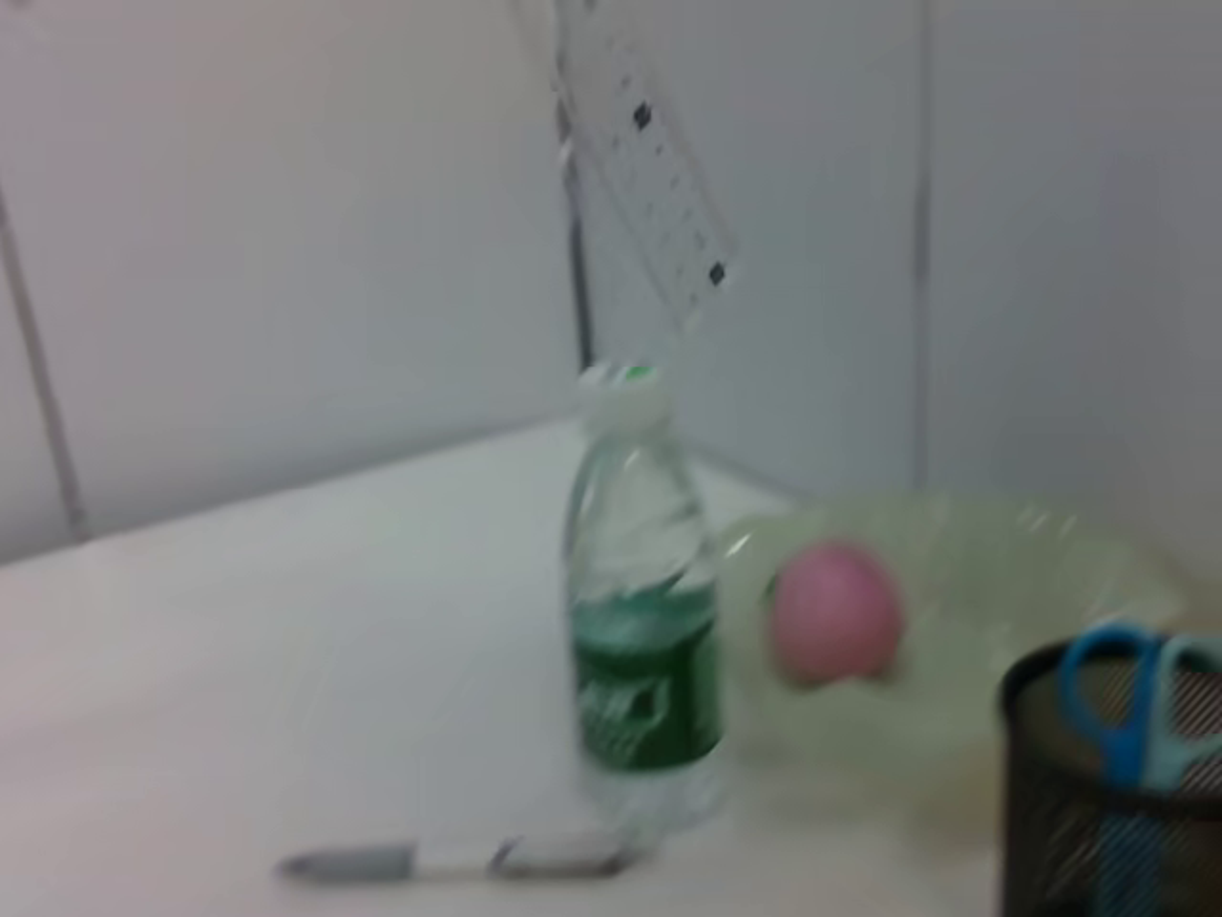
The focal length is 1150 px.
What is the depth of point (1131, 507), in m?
0.534
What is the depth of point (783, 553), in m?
0.599
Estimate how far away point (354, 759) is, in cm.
53.0
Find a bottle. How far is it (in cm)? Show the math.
Pixel: (638, 545)
Edges: (631, 370), (651, 835)
Size in the image = √((651 − 631)² + (835 − 370)²) = 465 px
Actual size ≈ 18.8 cm
Depth = focal length × actual size ÷ size in the image = 1150 × 18.8 ÷ 465 = 46.5 cm
